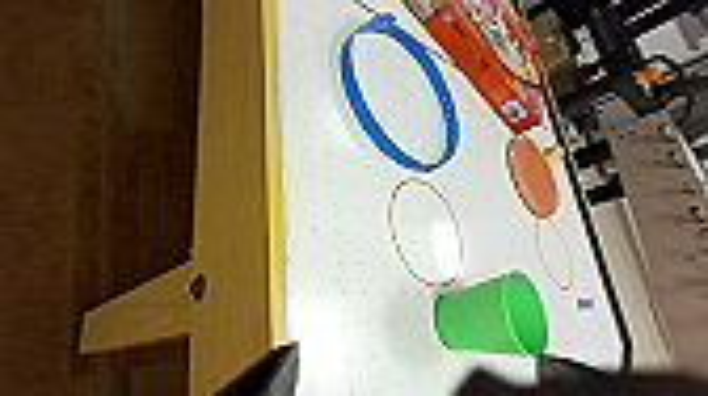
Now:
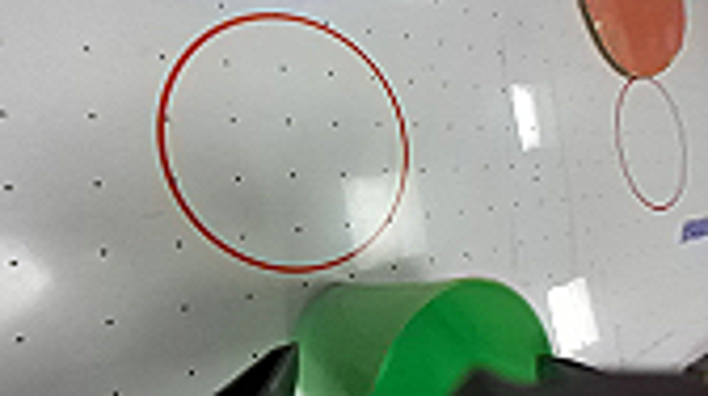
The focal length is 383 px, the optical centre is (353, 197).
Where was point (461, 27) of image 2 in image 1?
[469, 188]
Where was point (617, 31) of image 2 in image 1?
[529, 192]
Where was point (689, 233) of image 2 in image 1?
[581, 305]
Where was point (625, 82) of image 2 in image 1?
[535, 219]
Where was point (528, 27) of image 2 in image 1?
[493, 190]
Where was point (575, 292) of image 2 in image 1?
hidden
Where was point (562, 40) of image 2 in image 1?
[507, 196]
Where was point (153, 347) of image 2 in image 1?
[396, 306]
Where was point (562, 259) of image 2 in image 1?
hidden
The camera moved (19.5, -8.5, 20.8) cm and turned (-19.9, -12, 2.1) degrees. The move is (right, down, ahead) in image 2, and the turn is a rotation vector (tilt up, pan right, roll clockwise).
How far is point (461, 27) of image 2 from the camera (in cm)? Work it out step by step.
In image 1: (469, 188)
Lens distortion: small
Without the rotation = (469, 188) rotated by (19.9, 12, -2.1) degrees = (575, 33)
Parallax in x = 575 - 461 = 114 px
Pixels from centre = 575 - 353 = 222 px
Depth = (focal length * move right - pixels from centre * move ahead) / parallax = (383 * 19.5 - 222 * 20.8) / 114 = (7468.5 - 4617.6) / 114 = 2850.9 / 114 = 25.0 cm
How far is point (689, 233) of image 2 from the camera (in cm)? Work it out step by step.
In image 1: (581, 305)
Lens distortion: small
Without the rotation = (581, 305) rotated by (19.9, 12, -2.1) degrees = (698, 164)
Parallax in y = 164 - 233 = -69 px
Pixels from centre = 164 - 197 = -33 px
Depth = (focal length * move down - pixels from centre * move ahead) / parallax = (383 * (-8.5) - (-33) * 20.8) / (-69) = (-3255.5 - (-686.4)) / (-69) = -2569.1 / (-69) = 37.2 cm
